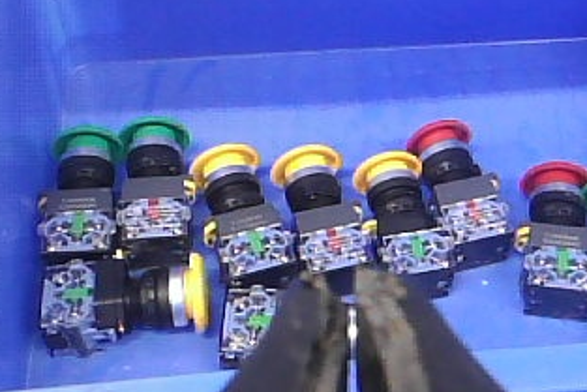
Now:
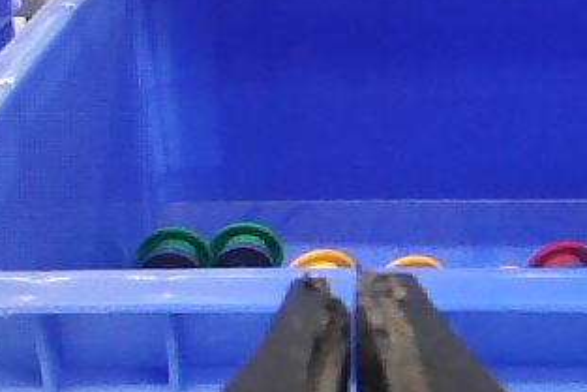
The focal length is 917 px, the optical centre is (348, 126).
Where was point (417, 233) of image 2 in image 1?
[312, 90]
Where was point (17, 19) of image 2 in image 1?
out of view
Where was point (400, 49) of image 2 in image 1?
out of view
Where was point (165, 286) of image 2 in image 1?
out of view
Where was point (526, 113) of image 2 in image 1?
out of view
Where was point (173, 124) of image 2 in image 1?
out of view
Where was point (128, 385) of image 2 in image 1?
out of view
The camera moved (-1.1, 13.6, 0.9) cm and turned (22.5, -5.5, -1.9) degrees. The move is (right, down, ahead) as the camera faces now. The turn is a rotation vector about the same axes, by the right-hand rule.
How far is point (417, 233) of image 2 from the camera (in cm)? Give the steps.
Match in image 1: (312, 90)
Lens distortion: small
Corrected for the turn = (312, 90) rotated by (-22.5, 5.5, 1.9) degrees = (397, 465)
Disparity in y = 465 - 233 = 232 px
Pixels from centre = 465 - 126 = 339 px
Depth = (focal length * move down - pixels from centre * move ahead) / disparity = (917 * 13.6 - 339 * 0.9) / 232 = (12471.2 - 305.1) / 232 = 12166.1 / 232 = 52.4 cm
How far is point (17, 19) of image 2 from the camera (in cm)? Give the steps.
Match in image 1: out of view, so can't triangulate
Depth: about 47.2 cm
